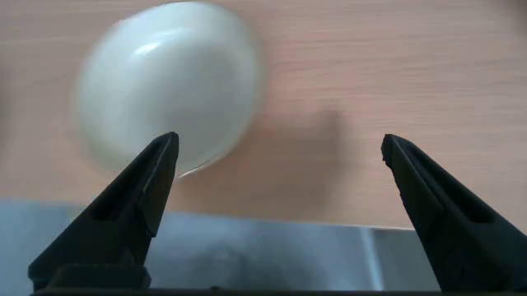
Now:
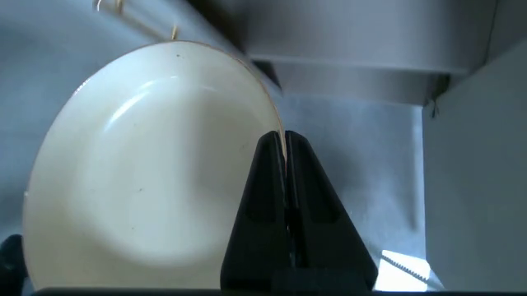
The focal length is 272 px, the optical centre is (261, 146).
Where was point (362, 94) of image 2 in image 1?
hidden
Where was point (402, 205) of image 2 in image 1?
out of view
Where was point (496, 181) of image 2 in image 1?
out of view
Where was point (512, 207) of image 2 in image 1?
out of view
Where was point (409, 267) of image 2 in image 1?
out of view
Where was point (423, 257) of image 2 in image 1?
out of view
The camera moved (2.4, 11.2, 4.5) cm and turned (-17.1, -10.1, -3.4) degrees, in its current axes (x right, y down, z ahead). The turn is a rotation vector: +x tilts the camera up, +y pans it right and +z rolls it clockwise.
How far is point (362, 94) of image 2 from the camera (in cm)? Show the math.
Same point in image 1: hidden, so can't triangulate
Depth by eye ≈ 74.2 cm
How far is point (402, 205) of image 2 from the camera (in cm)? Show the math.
Same point in image 1: out of view, so can't triangulate
Depth by eye ≈ 81.1 cm
